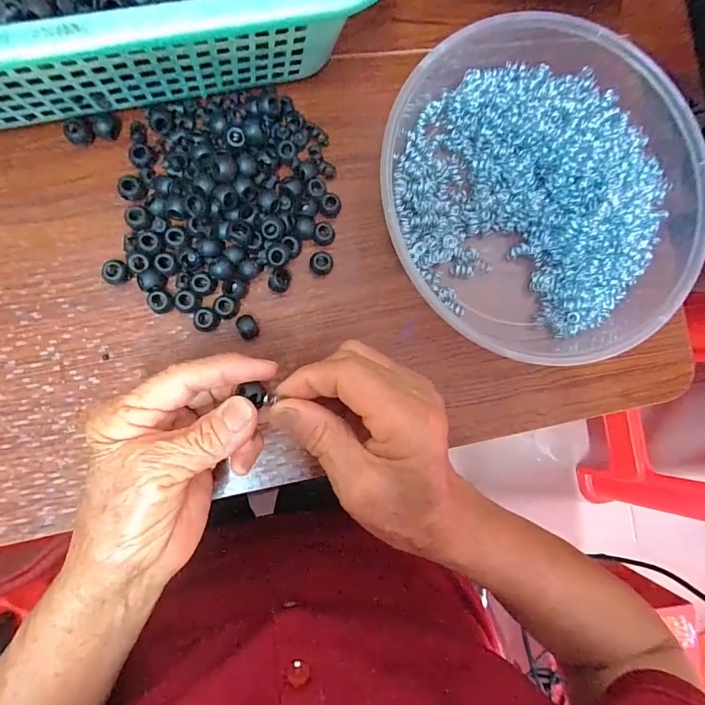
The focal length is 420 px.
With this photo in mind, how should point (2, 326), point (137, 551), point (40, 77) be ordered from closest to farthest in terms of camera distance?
point (137, 551), point (40, 77), point (2, 326)

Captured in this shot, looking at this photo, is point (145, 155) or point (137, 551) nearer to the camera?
point (137, 551)

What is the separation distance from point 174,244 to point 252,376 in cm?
11.7

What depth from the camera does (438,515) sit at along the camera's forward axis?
0.641ft

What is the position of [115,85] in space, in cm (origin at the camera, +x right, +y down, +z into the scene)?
(-13.6, -15.3, 23.7)

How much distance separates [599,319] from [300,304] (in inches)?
8.42

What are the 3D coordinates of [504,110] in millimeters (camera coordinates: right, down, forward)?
(104, -167, 293)

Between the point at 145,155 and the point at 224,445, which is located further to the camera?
the point at 145,155

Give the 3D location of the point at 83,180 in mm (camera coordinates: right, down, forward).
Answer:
(-177, -113, 272)

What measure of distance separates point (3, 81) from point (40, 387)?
168 mm

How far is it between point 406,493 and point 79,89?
27.9 centimetres

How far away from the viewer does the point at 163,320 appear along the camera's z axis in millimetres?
273

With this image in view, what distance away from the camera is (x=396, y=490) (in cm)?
18.6

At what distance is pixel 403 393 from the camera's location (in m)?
0.186

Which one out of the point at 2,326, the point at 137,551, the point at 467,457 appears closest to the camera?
the point at 137,551

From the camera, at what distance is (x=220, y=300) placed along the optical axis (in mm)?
267

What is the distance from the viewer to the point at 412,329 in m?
0.303

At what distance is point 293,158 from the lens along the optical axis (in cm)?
28.3

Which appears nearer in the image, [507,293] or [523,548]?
[523,548]

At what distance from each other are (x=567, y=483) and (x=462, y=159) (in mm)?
833

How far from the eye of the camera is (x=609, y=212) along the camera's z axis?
0.280 m

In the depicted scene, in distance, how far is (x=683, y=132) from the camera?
0.998 ft

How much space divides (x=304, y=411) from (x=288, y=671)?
0.147 meters
